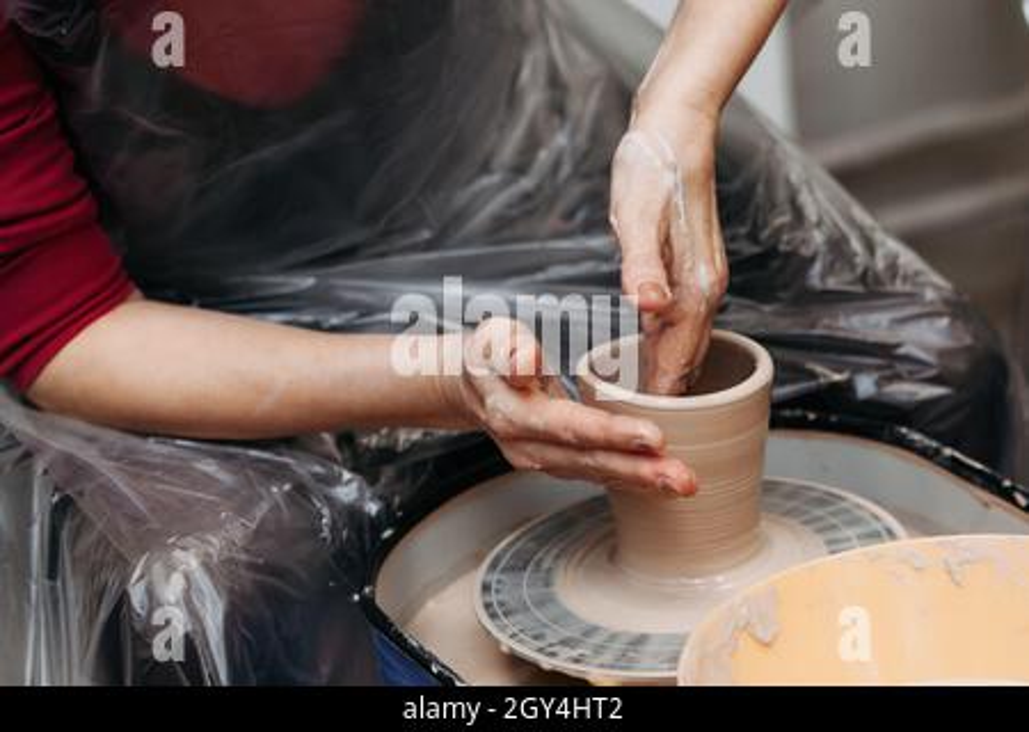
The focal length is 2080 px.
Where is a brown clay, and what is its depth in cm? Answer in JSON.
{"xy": [705, 449], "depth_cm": 127.8}
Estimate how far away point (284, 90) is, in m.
1.497
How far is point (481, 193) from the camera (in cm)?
161.2
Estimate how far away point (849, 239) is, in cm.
162.0
